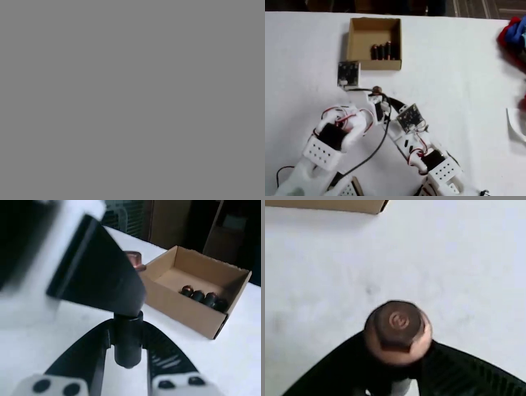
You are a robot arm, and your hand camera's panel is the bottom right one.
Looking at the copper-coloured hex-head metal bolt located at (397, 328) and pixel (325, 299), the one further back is pixel (325, 299).
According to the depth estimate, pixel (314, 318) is 9.9 in from the camera.
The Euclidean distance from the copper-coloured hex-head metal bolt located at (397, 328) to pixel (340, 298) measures 6.2 in.
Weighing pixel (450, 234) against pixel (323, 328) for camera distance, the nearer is pixel (323, 328).
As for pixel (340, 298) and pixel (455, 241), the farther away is pixel (455, 241).
